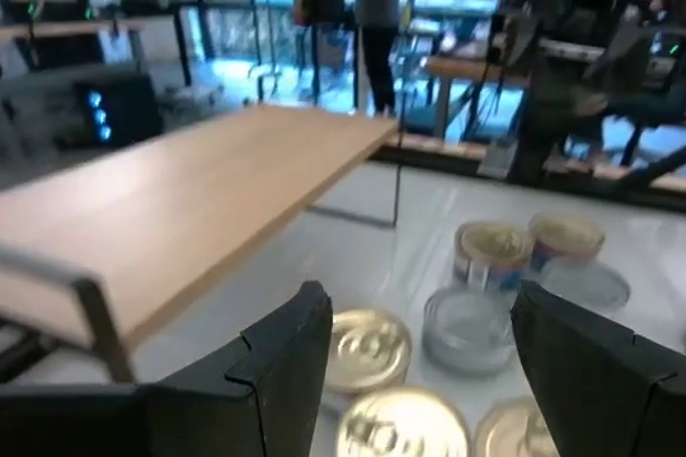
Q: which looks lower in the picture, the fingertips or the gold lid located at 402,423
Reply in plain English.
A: In the picture, the gold lid located at 402,423 appears lower than the fingertips.
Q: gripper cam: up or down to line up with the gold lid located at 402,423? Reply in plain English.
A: Down, toward the gold lid located at 402,423.
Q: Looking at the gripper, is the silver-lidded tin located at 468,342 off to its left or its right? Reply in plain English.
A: From what I can see, right.
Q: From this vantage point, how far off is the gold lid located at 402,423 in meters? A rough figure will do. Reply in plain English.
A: The camera is 0.26 meters from the gold lid located at 402,423.
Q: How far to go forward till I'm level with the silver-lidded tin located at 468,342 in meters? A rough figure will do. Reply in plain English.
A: About 0.20 meters along the axis.
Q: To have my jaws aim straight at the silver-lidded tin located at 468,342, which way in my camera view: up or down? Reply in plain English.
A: Down from the camera's view.
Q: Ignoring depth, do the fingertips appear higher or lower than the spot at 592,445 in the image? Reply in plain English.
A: The fingertips are higher in the image.
